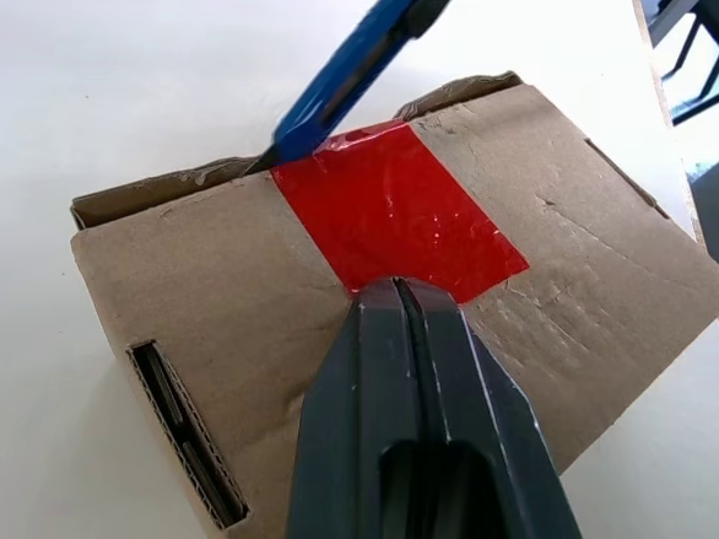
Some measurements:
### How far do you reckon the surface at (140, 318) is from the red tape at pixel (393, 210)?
62 millimetres

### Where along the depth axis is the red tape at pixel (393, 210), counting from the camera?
120 millimetres

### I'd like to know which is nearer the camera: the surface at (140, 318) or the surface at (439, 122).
The surface at (140, 318)

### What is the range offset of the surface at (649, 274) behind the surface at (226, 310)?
32 millimetres

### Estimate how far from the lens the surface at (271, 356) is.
93 millimetres

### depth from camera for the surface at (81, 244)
97 millimetres

